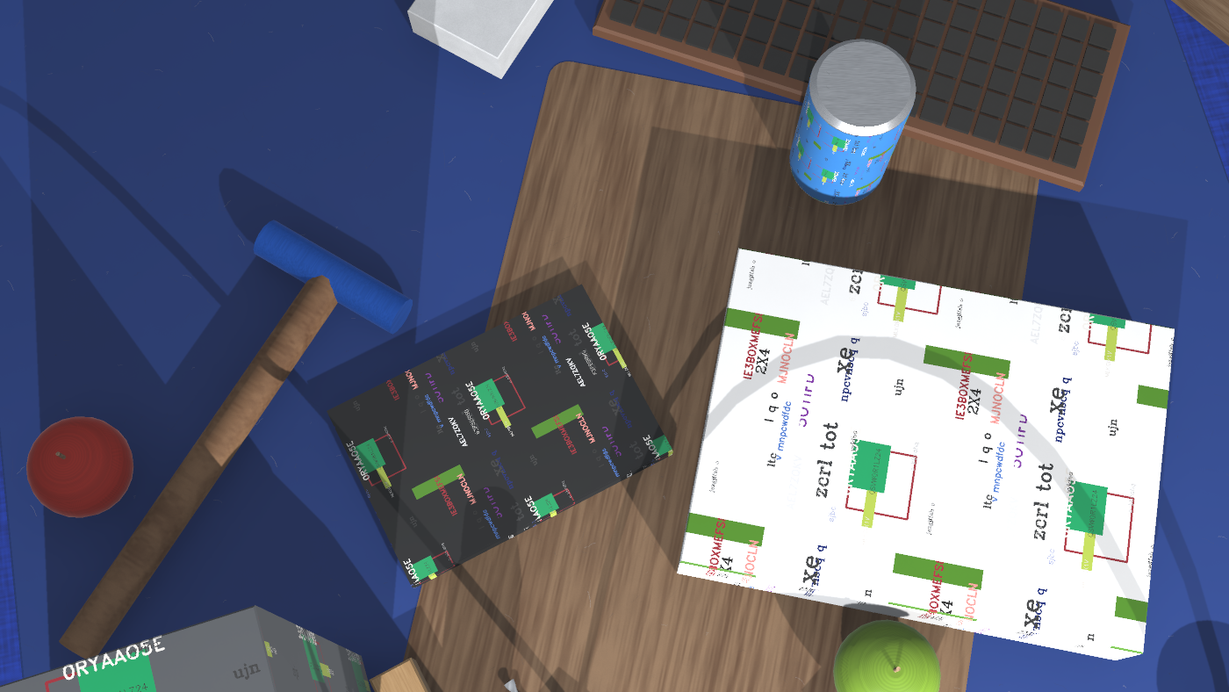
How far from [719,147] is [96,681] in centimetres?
56.4

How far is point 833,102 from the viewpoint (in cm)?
91.2

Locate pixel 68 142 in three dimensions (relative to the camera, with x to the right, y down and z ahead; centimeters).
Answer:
(-38.3, -14.3, 104.0)

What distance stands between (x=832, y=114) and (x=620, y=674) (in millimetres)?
374

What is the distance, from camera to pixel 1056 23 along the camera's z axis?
1044mm

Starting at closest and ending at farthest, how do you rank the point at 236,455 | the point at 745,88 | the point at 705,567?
the point at 705,567
the point at 236,455
the point at 745,88

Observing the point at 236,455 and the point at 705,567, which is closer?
the point at 705,567

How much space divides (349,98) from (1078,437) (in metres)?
0.544

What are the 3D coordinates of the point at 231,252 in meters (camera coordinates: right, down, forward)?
(-0.263, -0.064, 1.017)

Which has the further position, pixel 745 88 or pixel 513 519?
pixel 745 88

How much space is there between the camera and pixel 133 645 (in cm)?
66.2

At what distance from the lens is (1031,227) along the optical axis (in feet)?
3.342

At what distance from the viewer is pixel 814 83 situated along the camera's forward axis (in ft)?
3.009

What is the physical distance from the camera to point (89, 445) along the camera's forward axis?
0.922 m

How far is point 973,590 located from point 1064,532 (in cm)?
6.7

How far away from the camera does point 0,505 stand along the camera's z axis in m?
1.795

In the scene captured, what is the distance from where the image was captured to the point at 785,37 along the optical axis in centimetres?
104.2
